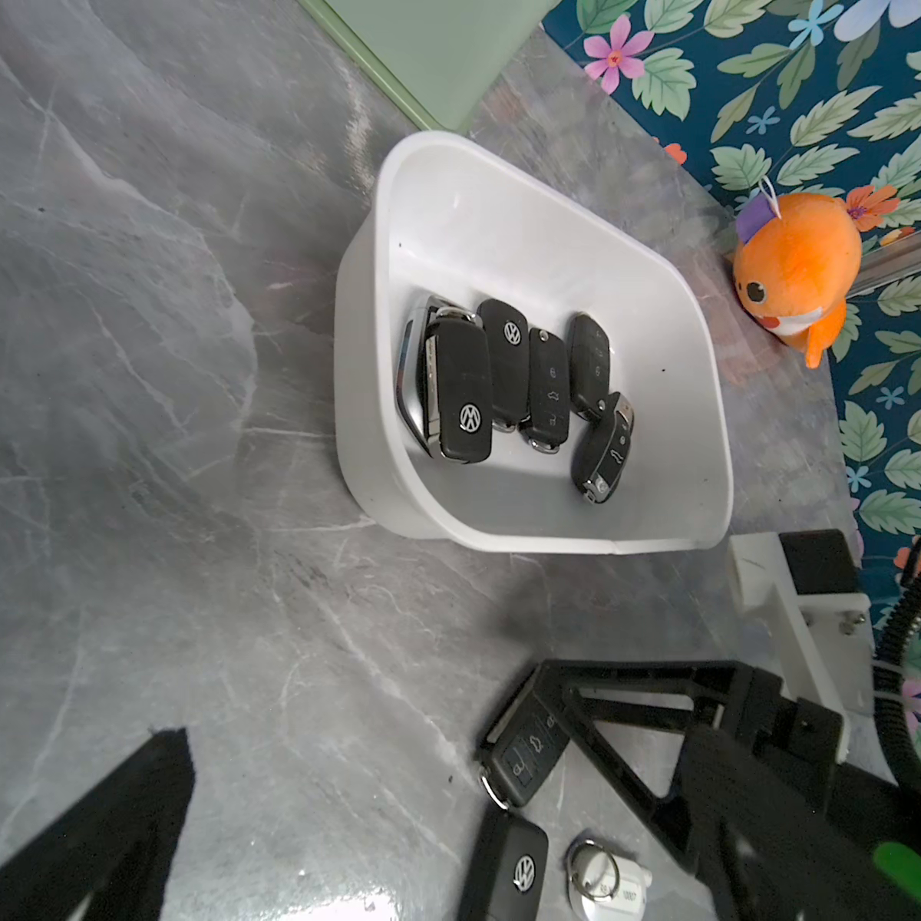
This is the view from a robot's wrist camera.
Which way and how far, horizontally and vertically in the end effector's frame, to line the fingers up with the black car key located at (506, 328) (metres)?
0.031 m right / 0.023 m up.
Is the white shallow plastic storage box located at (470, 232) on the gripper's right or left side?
Right.
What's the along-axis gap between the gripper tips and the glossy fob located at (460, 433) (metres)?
Approx. 0.156 m.
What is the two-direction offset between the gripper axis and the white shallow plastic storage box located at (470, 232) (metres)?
0.010 m right / 0.068 m up.
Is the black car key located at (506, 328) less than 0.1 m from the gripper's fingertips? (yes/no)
No.
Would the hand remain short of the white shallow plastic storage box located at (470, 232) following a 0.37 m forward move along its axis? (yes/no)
No.
